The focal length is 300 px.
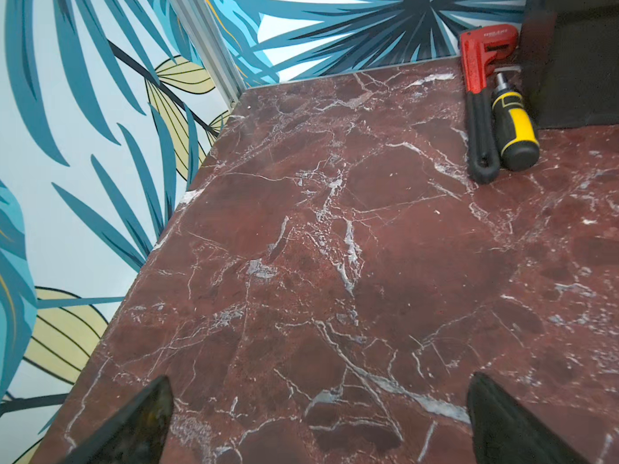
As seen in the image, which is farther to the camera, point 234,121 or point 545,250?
point 234,121

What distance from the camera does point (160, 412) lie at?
9.1 cm

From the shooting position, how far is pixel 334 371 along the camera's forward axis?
207mm

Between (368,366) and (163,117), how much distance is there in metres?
0.392

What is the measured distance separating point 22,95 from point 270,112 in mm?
254

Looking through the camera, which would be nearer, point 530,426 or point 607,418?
point 530,426

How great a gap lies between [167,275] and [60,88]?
20.3 cm

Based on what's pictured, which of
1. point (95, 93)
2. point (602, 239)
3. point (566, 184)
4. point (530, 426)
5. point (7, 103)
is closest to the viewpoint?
point (530, 426)

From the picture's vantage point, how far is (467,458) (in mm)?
163

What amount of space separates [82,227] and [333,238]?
266 millimetres

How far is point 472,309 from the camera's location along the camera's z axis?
0.200 metres

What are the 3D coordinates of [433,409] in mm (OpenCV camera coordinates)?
(74, 98, 179)

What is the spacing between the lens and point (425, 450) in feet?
0.559

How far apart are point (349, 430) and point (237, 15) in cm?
49.2

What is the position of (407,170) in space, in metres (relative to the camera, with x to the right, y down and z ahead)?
(0.095, -0.055, 0.280)

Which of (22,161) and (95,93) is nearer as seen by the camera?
(22,161)

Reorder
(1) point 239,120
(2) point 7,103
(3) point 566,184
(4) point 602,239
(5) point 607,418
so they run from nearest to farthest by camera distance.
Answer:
(5) point 607,418 → (4) point 602,239 → (3) point 566,184 → (2) point 7,103 → (1) point 239,120

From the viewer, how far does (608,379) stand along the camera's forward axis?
0.530 feet

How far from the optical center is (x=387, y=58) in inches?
16.40

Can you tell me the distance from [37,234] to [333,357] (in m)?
0.292

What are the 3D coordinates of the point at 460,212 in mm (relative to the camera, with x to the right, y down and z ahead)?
(124, -16, 241)

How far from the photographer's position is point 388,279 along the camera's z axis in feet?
0.749

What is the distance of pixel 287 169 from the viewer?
0.336 m
